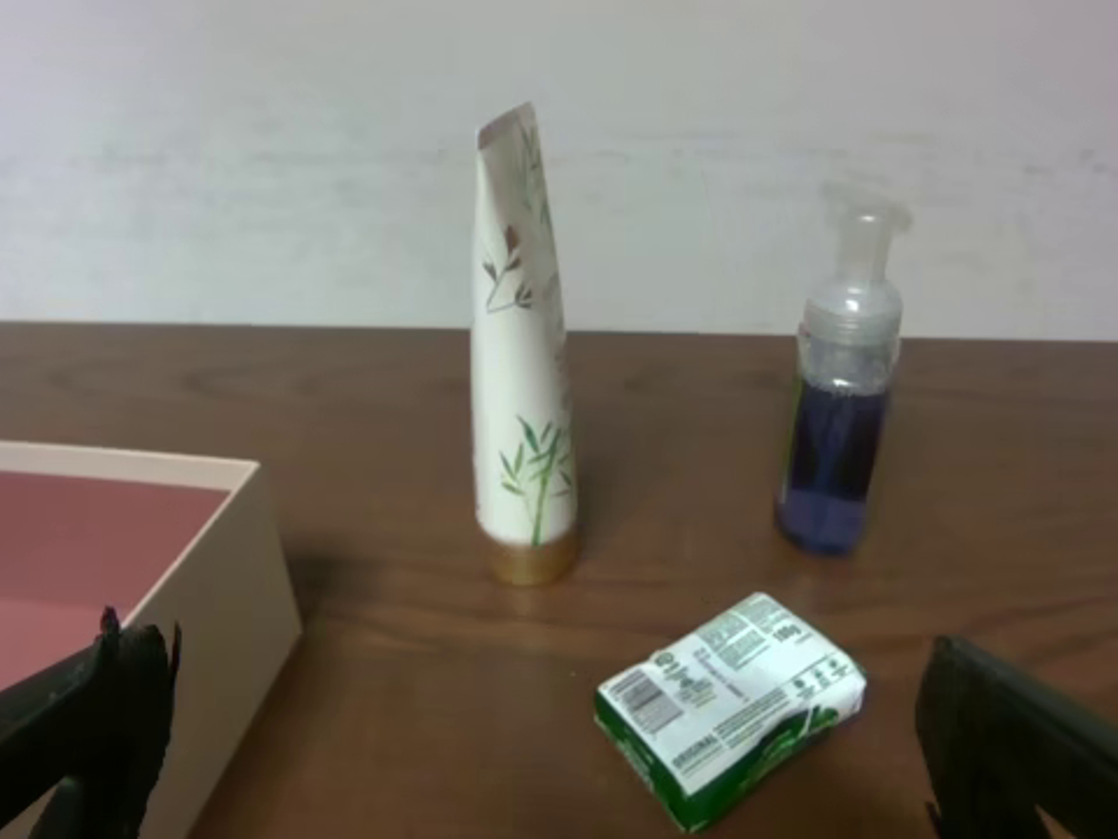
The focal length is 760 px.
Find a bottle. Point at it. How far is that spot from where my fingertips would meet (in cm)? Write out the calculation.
Where the fingertips would meet: pixel (540, 694), depth ≈ 9.5 cm
Bottle: pixel (853, 313), depth ≈ 33.1 cm
Forward = object depth - fingertip depth = 33.1 - 9.5 = 23.6 cm
Right of the fingertips ≈ 13.7 cm
Down from the fingertips ≈ -8.0 cm
Distance = sqrt(forward^2 + right^2 + down^2) = sqrt(23.6^2 + 13.7^2 + (-8.0)^2) = 28.4 cm
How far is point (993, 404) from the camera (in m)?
0.505
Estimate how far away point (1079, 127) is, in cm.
51.4
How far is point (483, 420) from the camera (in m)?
0.323
